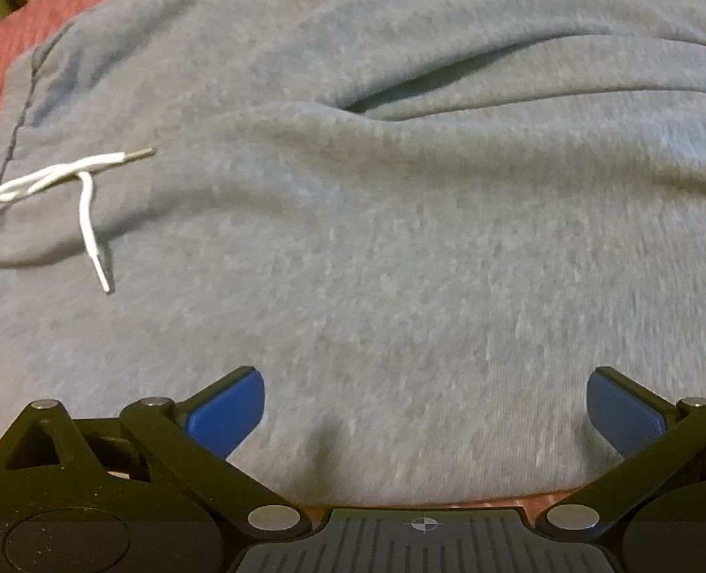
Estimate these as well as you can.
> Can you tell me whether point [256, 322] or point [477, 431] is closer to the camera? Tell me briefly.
It's point [477, 431].
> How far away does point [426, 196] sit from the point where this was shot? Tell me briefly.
It's roughly 236 millimeters from the lens.
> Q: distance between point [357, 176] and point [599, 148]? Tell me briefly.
Approximately 120 millimeters.
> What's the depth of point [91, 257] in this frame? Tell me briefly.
Roughly 265 millimeters.
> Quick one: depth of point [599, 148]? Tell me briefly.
Depth: 218 millimeters.
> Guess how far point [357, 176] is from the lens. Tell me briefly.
246 millimeters, roughly.
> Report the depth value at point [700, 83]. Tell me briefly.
222 millimeters or so.
